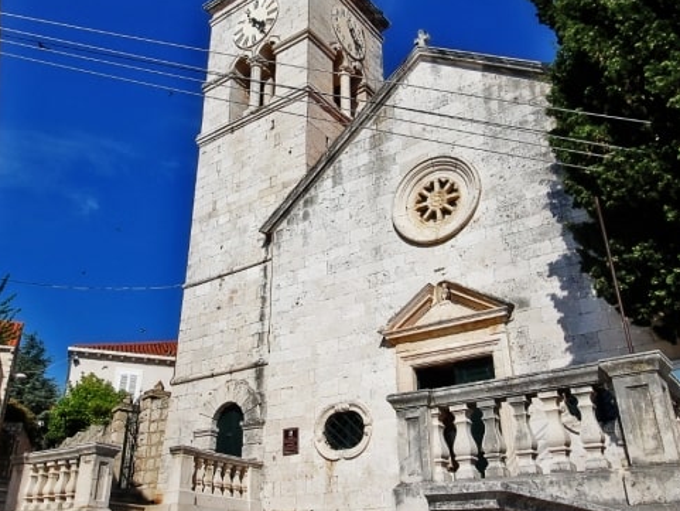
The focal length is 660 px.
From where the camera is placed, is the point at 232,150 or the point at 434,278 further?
the point at 232,150

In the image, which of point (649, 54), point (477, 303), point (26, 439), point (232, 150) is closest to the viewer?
point (649, 54)

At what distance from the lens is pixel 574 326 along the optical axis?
9.96m

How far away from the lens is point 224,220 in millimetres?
15536

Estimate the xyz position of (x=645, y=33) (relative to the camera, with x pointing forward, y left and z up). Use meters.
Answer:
(8.75, -3.96, 2.92)

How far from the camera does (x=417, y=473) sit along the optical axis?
6379mm

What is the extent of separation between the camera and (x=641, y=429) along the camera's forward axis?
17.9ft

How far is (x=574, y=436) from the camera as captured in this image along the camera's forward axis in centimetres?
589

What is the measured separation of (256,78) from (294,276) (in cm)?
695

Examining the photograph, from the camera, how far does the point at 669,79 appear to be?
8.19 meters

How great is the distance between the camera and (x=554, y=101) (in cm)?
981

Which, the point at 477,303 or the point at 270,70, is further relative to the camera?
the point at 270,70

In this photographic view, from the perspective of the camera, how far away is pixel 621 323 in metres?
9.51

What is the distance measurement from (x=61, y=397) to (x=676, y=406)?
108 feet

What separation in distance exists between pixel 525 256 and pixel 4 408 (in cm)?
1981

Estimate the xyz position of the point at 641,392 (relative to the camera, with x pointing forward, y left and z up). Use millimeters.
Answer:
(5517, -2381, -1077)

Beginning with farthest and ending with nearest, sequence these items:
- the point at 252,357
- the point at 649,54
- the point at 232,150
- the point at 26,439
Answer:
the point at 26,439
the point at 232,150
the point at 252,357
the point at 649,54

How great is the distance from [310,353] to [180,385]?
128 inches

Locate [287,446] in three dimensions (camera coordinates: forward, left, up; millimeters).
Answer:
(11688, 954, -3314)

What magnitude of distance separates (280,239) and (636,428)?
923 cm

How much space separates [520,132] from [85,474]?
8720 mm

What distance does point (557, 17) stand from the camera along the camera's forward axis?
32.4 ft

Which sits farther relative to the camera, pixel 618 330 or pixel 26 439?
pixel 26 439
